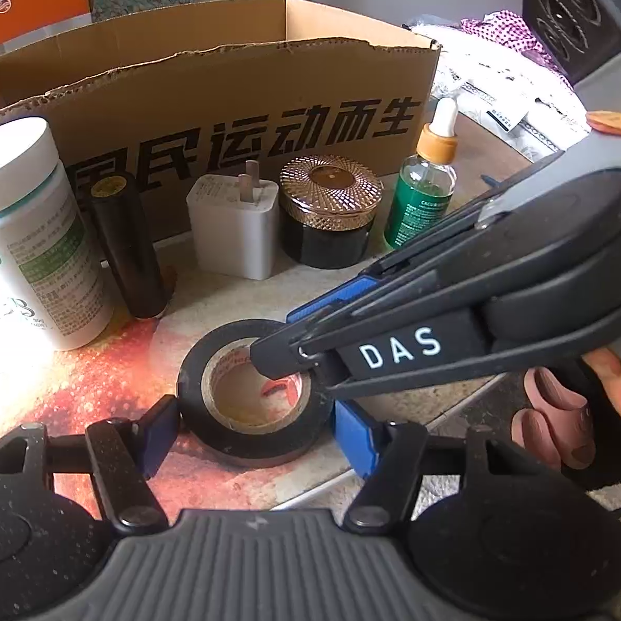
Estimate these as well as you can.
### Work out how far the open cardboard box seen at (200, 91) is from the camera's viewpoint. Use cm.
17.1

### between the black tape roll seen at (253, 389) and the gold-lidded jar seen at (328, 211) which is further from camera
gold-lidded jar

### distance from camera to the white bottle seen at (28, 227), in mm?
129

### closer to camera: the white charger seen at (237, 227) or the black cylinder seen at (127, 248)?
black cylinder

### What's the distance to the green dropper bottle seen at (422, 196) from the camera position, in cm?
19.3

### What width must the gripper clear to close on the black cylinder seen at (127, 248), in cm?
2.2

